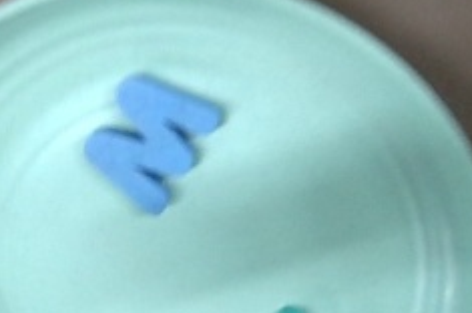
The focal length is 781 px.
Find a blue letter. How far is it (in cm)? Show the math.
Position in the image: (151, 141)
Opposite edges: (117, 184), (180, 89)
Size in pixels = √((180 - 117)² + (184 - 89)²) = 114 px
Physical size ≈ 3.6 cm
Depth = focal length · physical size / size in pixels = 781 · 3.6 / 114 = 24.7 cm
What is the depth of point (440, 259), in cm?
23.7
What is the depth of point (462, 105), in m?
0.234
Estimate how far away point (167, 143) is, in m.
0.239
